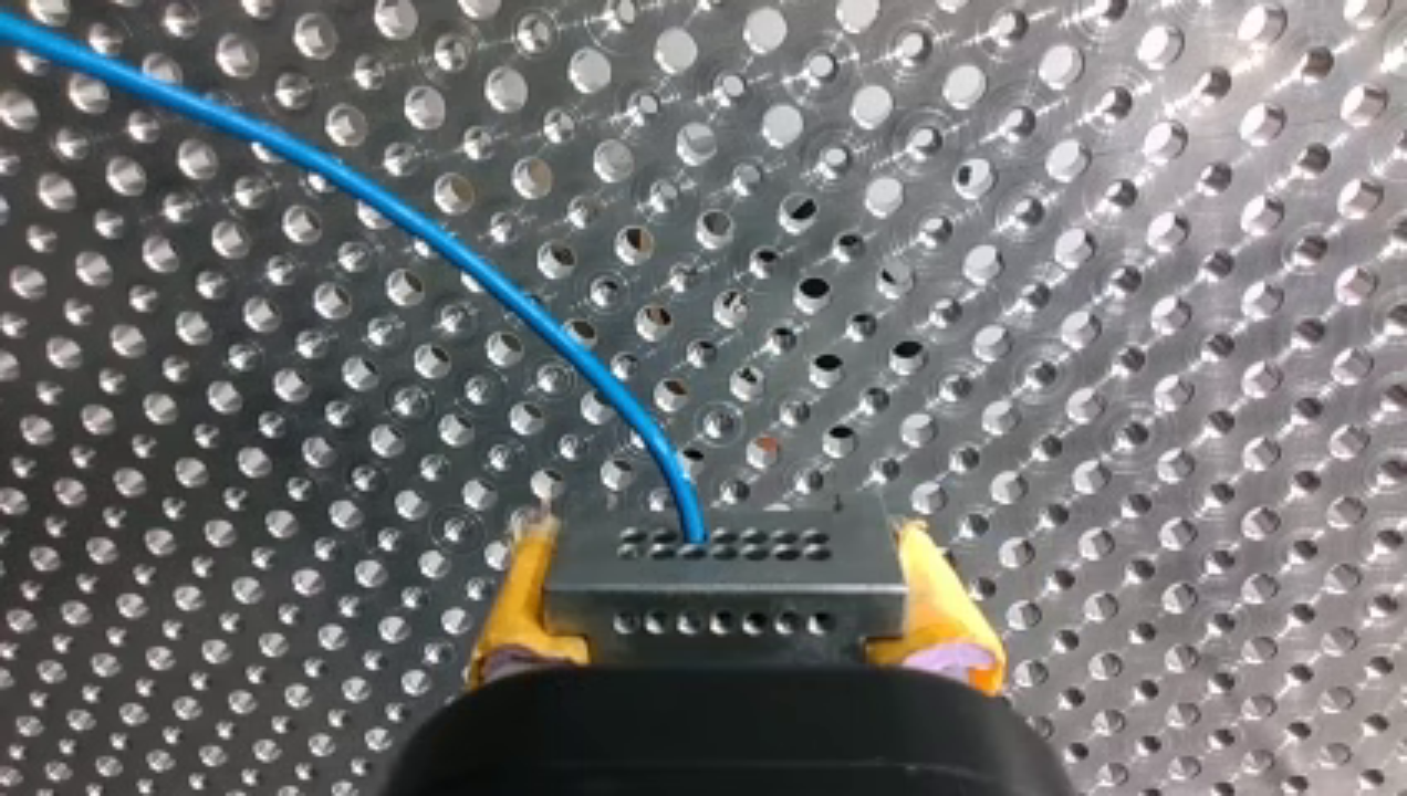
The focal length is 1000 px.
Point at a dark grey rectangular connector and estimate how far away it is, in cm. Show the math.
Position in the image: (774, 595)
Endpoints: (549, 583), (904, 583)
Size in the image = 904 − 549 = 355 px
True size ≈ 4.0 cm
Distance from the camera = focal length × true size ÷ size in the image = 1000 × 4.0 ÷ 355 = 11.3 cm
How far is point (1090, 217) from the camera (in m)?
0.226
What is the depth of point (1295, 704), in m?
0.276
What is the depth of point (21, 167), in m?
0.249
